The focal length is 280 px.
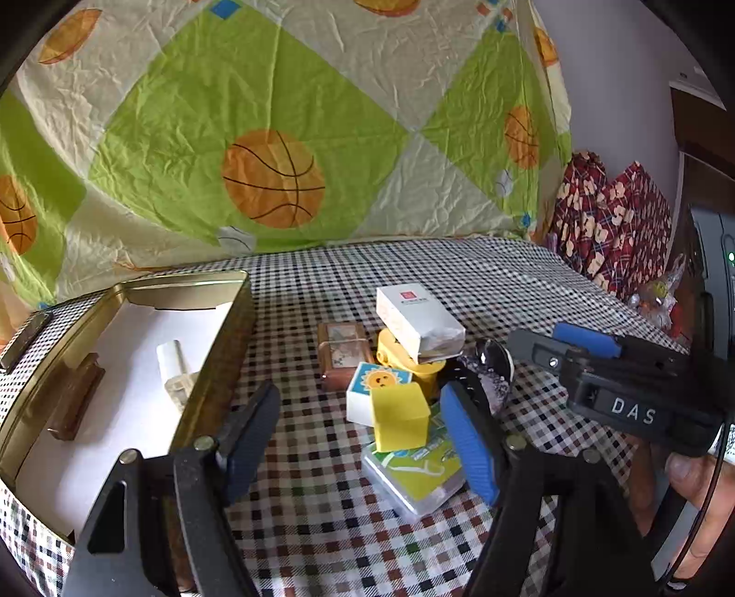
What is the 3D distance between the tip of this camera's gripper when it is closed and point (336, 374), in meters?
0.08

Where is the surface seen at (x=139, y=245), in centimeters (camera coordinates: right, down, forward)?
(-35.6, -11.0, 34.3)

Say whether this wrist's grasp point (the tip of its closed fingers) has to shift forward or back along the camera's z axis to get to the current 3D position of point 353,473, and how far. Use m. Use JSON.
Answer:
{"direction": "forward", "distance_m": 0.022}

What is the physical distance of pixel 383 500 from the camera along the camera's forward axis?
0.14 metres

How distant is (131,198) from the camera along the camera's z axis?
291 mm

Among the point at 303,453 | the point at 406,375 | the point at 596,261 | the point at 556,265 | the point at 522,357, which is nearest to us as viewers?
the point at 522,357

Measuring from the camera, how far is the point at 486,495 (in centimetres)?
6.1

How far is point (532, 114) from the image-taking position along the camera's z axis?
0.44 m

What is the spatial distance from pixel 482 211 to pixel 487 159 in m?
0.12

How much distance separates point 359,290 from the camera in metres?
0.35

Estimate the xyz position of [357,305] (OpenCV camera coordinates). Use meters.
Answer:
(-0.002, -0.010, 0.325)

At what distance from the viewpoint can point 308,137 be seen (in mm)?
350

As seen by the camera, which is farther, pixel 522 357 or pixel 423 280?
pixel 423 280

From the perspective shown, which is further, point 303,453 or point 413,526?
point 303,453

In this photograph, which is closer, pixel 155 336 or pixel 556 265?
pixel 155 336

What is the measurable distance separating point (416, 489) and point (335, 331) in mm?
158

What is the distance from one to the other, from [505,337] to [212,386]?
0.28m

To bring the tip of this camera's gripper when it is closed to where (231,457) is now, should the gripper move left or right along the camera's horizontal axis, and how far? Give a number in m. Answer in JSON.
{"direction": "left", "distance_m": 0.037}

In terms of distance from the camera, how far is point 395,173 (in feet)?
1.42

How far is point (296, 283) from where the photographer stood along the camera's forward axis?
36.8 centimetres

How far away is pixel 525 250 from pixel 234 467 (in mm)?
615

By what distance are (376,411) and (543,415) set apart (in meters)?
0.15

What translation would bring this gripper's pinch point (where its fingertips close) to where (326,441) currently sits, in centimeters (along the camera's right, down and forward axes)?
(-2.2, 5.0, 4.1)

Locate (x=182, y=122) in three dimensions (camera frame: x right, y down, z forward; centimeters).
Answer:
(-24.5, -26.4, 26.2)

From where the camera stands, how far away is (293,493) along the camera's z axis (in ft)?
0.45

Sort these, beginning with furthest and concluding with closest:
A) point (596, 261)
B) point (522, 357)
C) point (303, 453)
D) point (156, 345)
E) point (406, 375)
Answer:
point (596, 261) > point (156, 345) > point (406, 375) > point (303, 453) > point (522, 357)

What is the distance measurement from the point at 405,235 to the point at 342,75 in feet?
1.03
